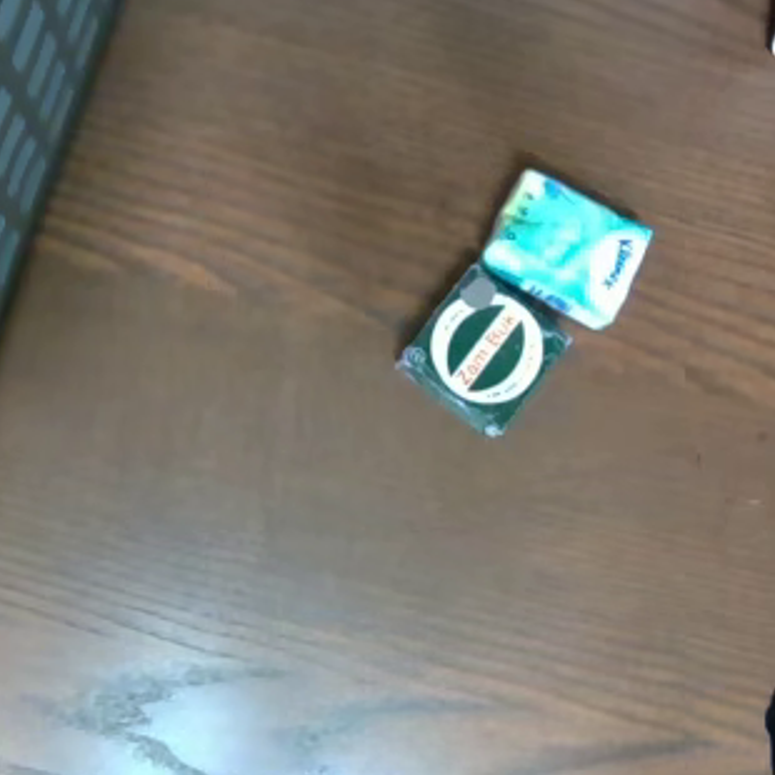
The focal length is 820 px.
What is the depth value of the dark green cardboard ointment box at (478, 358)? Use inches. ~15.7 in
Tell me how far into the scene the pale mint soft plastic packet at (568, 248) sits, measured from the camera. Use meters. ~0.401 m
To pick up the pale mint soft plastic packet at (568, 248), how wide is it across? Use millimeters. ~72 mm
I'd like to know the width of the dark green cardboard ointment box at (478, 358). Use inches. ~2.5 in
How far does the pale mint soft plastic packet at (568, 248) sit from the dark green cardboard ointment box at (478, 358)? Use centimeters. ~7.0 cm
